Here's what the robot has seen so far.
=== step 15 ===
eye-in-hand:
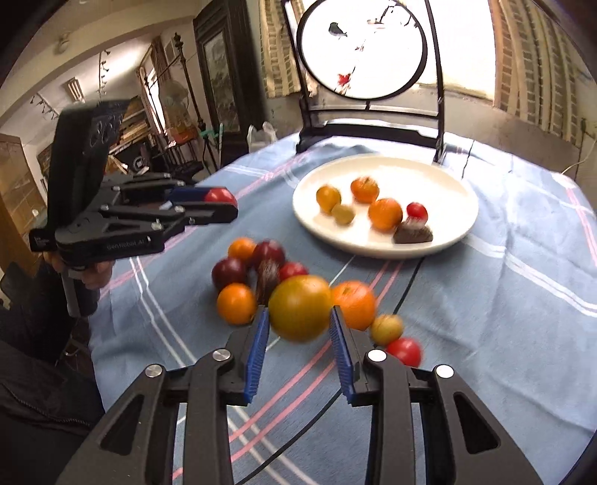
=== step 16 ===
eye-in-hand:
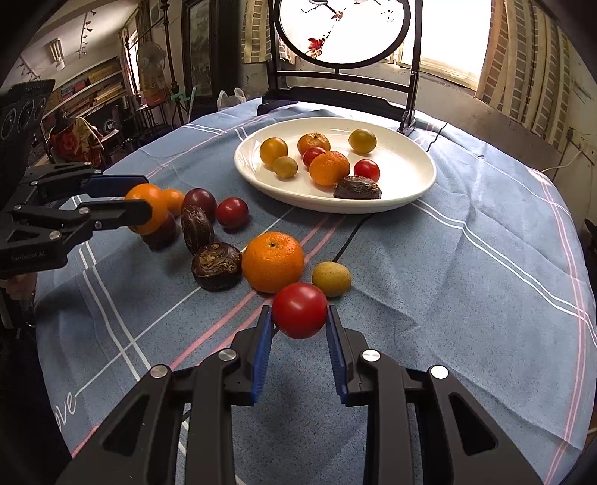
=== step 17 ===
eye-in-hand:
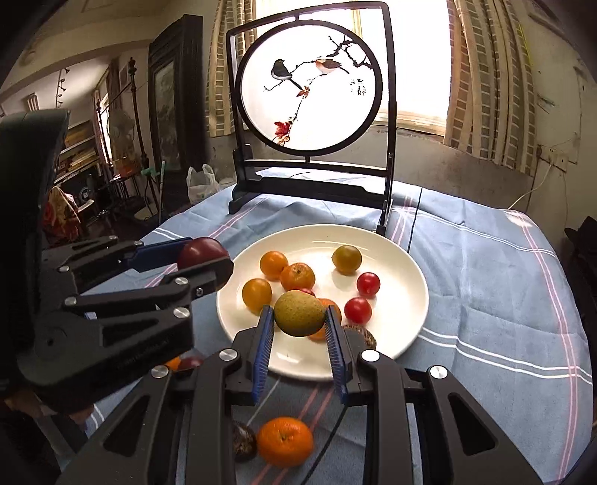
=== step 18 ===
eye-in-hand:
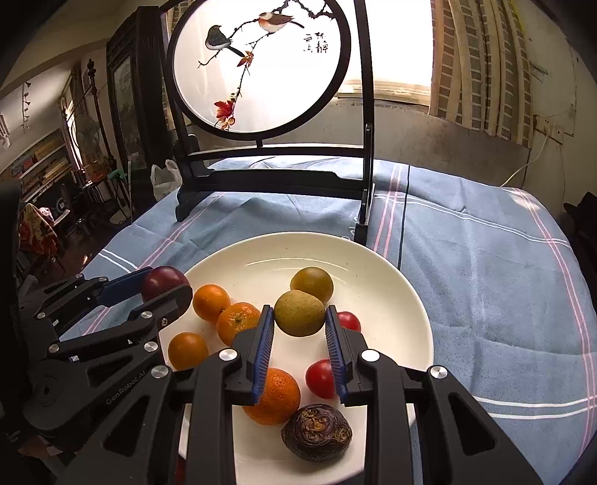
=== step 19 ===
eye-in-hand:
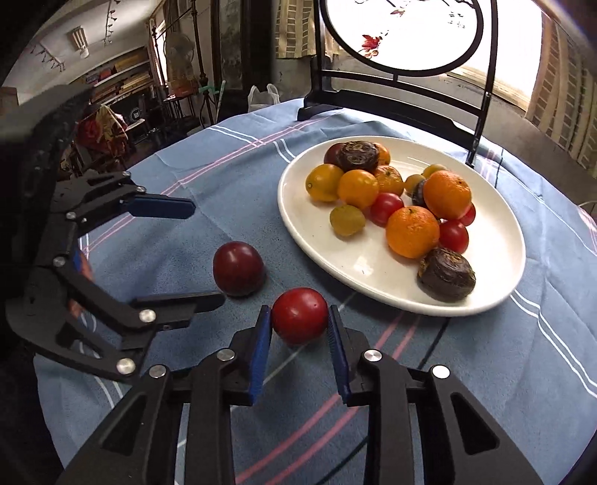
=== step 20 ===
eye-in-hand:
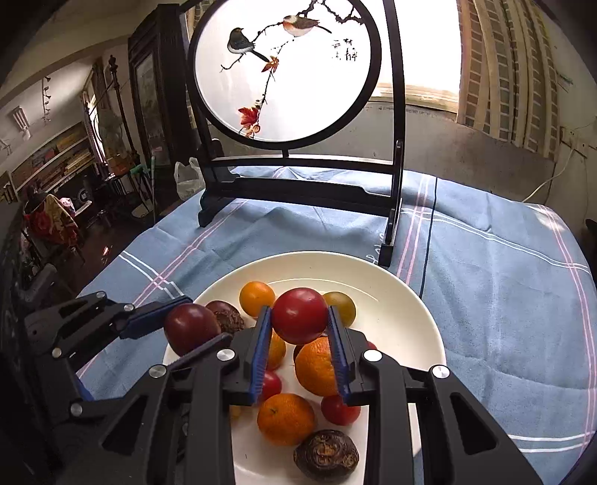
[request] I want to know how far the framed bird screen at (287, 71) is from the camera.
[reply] 23.8 cm
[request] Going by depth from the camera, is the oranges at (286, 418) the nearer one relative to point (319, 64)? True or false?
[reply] True
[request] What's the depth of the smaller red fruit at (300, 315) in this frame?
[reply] 11.1 cm
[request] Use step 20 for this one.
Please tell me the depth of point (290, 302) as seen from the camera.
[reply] 11.6 cm
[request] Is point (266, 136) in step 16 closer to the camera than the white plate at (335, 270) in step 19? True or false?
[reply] False
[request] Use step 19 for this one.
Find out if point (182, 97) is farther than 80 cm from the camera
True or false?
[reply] True
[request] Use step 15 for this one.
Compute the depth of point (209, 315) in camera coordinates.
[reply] 22.2 cm
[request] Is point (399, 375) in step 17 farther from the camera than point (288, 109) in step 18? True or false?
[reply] False
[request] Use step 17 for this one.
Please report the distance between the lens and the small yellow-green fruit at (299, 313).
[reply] 11.3 cm
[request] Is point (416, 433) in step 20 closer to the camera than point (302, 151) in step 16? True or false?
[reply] True
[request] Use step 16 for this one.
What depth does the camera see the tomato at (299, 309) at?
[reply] 10.9 cm
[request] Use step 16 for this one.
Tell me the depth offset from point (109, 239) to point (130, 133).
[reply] 237.8 cm
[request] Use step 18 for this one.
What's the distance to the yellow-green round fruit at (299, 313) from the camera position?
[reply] 11.1 cm
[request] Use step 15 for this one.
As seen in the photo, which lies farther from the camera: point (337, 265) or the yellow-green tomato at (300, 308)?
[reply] Point (337, 265)
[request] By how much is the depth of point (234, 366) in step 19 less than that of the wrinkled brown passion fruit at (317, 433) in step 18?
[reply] 3.8 cm
